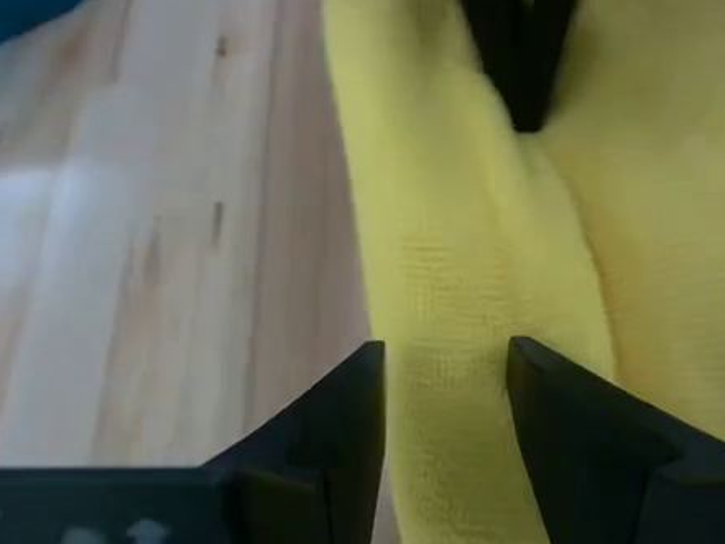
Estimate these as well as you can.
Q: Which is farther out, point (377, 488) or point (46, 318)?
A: point (46, 318)
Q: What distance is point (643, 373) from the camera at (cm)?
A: 10.6
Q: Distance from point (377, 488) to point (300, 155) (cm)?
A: 11.5
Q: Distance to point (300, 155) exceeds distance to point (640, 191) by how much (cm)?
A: 5.6
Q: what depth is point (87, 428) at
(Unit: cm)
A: 17.0
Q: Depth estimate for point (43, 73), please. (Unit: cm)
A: 25.4
